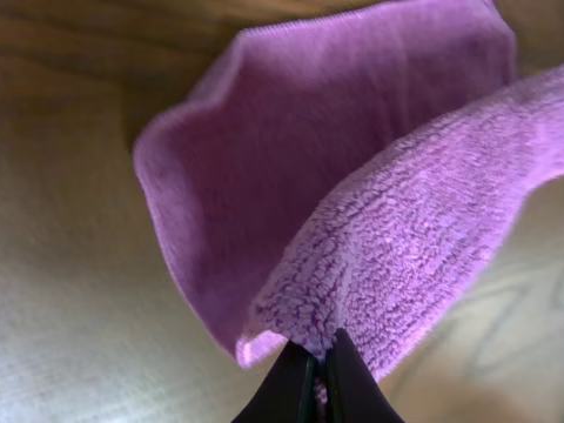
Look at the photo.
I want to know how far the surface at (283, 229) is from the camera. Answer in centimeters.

20.8 centimetres

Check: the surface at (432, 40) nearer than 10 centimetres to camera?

No

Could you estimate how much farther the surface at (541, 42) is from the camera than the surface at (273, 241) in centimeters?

11.8 centimetres

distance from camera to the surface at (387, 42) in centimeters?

23.4 centimetres

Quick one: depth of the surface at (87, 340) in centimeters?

17.2 centimetres

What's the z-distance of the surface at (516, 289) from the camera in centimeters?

32.8 centimetres

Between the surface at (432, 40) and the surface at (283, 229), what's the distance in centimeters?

16.9 centimetres

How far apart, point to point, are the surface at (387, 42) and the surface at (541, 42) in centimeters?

19.7 centimetres

